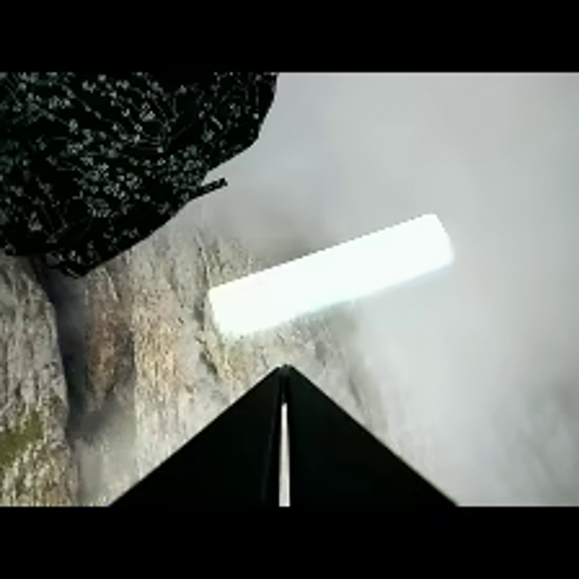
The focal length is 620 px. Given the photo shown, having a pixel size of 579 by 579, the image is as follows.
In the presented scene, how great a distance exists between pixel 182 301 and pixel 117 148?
14.3 centimetres

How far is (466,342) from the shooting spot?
0.537 metres

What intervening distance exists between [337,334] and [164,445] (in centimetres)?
17.3

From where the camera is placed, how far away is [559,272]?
22.08 inches

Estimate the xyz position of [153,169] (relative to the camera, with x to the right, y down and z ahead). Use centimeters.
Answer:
(-10.3, -11.4, 54.5)

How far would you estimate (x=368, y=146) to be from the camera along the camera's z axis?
2.016ft

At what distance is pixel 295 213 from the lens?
586mm

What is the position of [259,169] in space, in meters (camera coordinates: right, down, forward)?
(-0.011, -0.126, 0.605)

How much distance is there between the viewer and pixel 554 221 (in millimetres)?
581

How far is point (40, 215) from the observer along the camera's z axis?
0.532m

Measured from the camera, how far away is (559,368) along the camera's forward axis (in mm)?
527

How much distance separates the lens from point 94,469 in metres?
0.500

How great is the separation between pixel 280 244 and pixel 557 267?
9.92 inches

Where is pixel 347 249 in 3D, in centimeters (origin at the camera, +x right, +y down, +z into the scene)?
(7.1, -4.5, 57.1)

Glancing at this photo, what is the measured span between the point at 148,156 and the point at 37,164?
0.093 meters

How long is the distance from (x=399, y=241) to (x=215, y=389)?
0.708 ft

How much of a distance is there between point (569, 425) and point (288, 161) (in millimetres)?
345

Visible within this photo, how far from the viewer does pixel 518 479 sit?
49.4 cm
